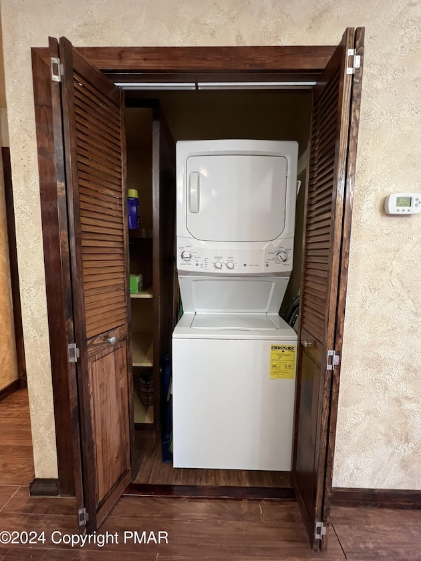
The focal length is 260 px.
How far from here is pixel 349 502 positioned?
1.39m

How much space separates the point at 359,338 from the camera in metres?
1.28

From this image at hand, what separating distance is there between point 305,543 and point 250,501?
298 mm

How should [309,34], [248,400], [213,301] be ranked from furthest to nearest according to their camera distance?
1. [213,301]
2. [248,400]
3. [309,34]

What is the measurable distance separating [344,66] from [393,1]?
60cm

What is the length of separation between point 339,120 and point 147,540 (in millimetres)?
1966

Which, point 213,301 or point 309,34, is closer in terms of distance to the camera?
point 309,34

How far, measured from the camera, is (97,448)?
122 centimetres

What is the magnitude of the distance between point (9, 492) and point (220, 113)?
2.89 m

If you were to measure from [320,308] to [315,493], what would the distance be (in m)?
0.79

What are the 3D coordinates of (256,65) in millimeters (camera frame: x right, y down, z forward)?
(205, -946, 1120)

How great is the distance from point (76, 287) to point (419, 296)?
5.17ft

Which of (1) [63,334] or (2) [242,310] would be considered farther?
(2) [242,310]

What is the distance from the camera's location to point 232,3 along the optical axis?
1.11 m

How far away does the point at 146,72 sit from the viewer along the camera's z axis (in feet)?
3.83

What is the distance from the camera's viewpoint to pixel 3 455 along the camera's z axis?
1708mm

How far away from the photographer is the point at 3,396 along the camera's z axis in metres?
2.33

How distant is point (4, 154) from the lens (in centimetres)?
222

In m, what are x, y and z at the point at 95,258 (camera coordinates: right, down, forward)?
(-0.52, -0.10, 1.15)

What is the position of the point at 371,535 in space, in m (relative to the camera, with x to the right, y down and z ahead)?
(0.78, 1.24, 1.25)

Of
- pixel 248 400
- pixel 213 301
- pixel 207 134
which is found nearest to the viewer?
pixel 248 400

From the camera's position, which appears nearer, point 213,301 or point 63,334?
point 63,334

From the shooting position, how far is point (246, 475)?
5.11ft
